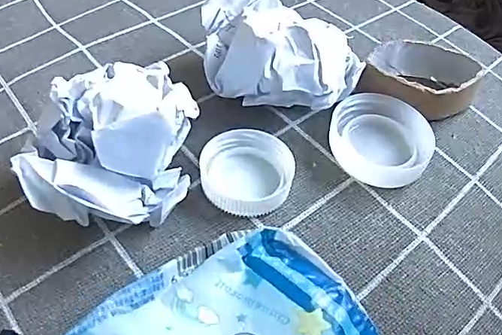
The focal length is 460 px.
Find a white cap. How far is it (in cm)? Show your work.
Pixel: (246, 166)
Edge pixels: (200, 172), (294, 172)
Apparent size = 294 − 200 = 94 px
Physical size ≈ 3.2 cm
Distance = focal length × physical size / apparent size = 460 × 3.2 / 94 = 15.7 cm
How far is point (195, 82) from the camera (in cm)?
18.9
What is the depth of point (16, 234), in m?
0.14
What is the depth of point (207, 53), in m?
0.16
